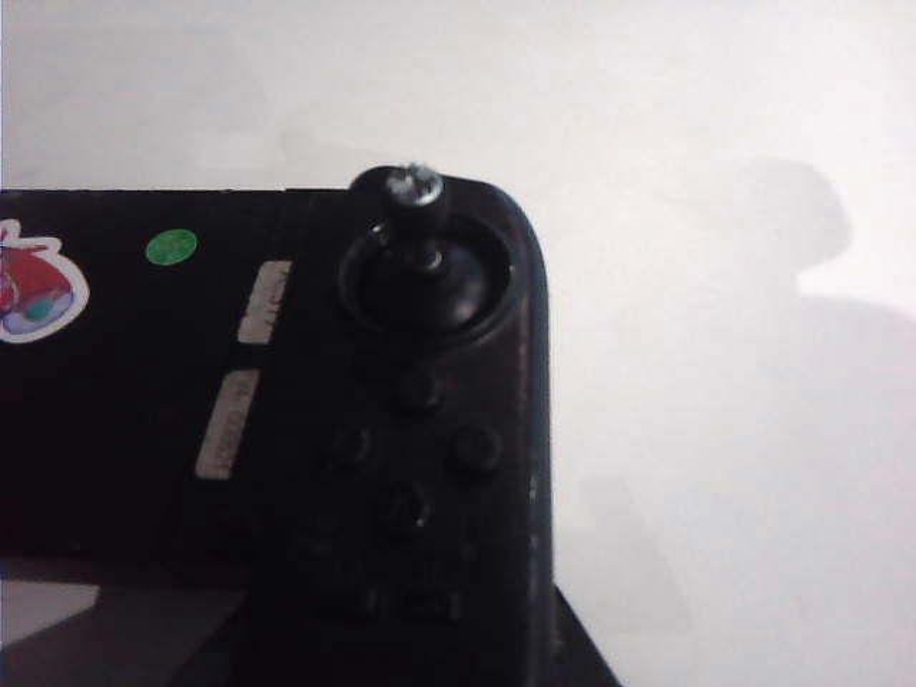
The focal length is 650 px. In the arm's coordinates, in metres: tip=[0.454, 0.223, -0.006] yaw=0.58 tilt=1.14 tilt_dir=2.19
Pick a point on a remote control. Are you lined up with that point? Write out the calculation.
Remote control: at (286, 431)
Where the gripper would land if lowered straight down: (405, 594)
Offset right in the picture ≈ -0.016 m
Offset up in the picture ≈ 0.019 m
Picture right, in the arm's axes = (cos(yaw), sin(yaw)) = (cos(0.58), sin(0.58)) = (0.836, 0.548)
Picture up, in the arm's axes = (-sin(yaw), cos(yaw)) = (-0.548, 0.836)
Move = offset right × picture right + offset up × picture up = -0.016 × (0.836, 0.548) + 0.019 × (-0.548, 0.836) = (-0.024, 0.007) m
Target = tip + move = (0.454, 0.223) + (-0.024, 0.007) = (0.430, 0.230) m
Distance to move = √((-0.024)² + 0.007²) = 0.025 m
Lined up (within 0.02 m)? 0.025 ≥ 0.02, so no
